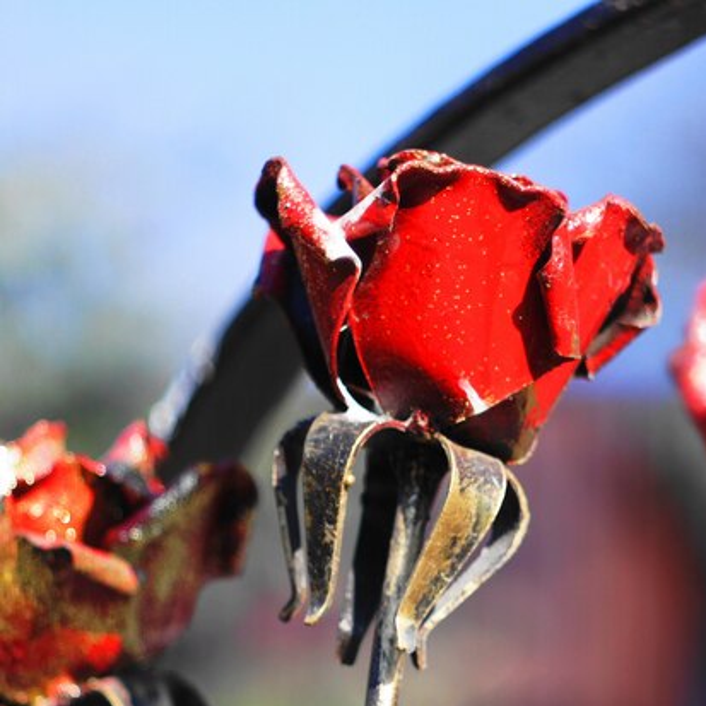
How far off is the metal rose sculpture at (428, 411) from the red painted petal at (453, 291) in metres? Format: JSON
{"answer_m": 0.022}

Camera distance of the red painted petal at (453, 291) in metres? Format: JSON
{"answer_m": 0.420}

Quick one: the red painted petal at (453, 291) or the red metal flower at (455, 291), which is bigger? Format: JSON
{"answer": "red metal flower"}

